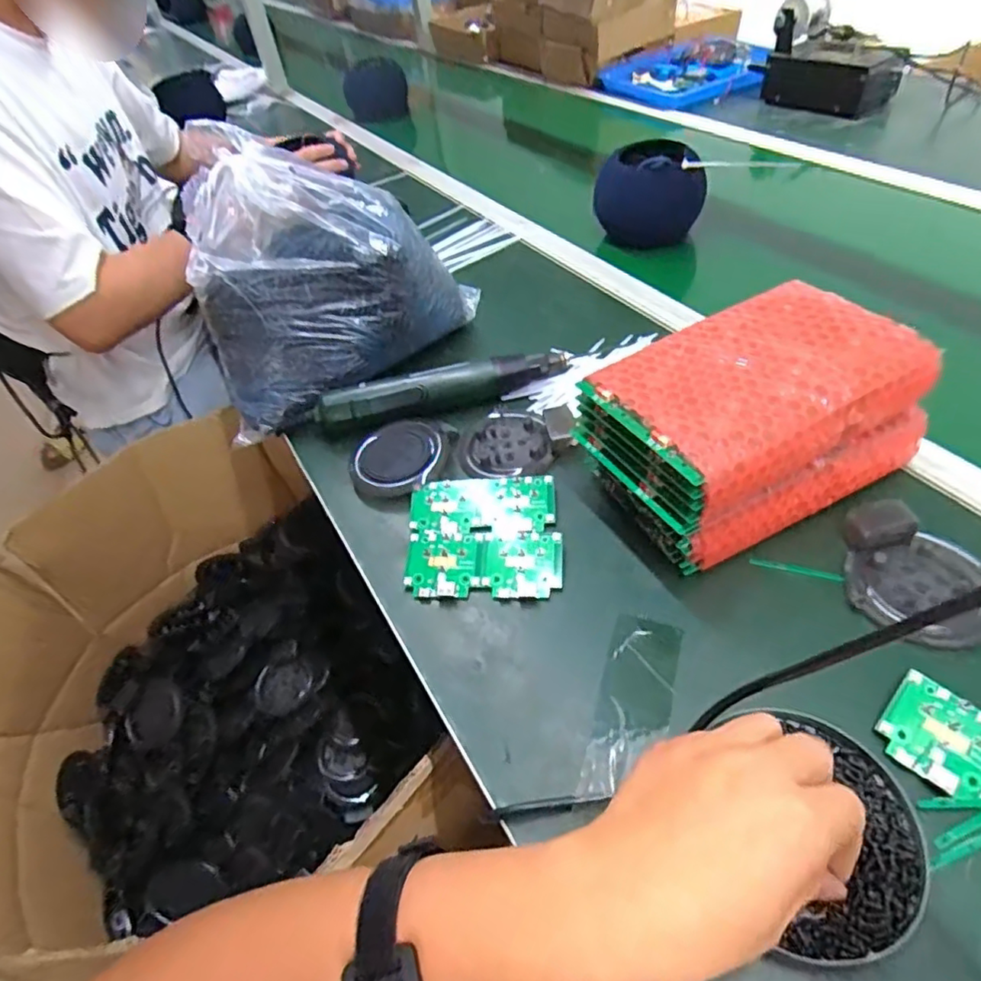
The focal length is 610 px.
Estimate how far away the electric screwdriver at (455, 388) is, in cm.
57.0
